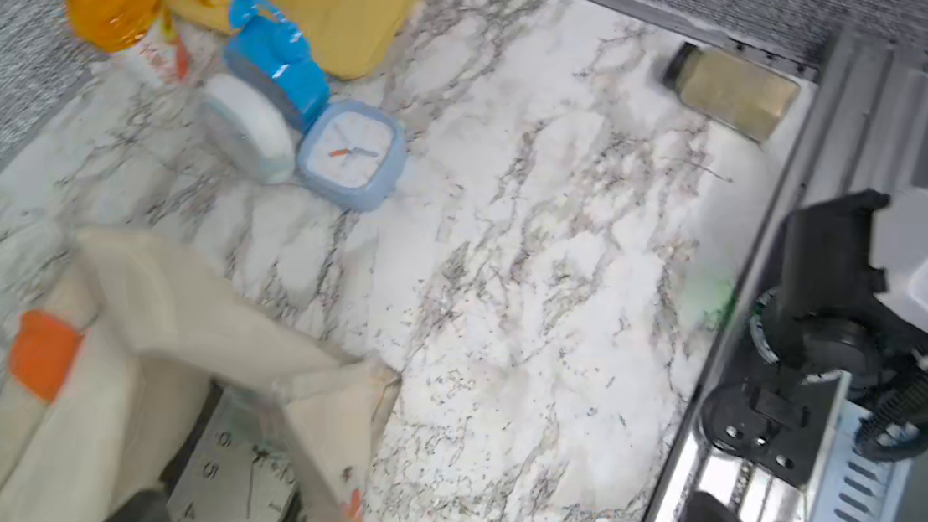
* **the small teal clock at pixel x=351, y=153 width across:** 9.5cm
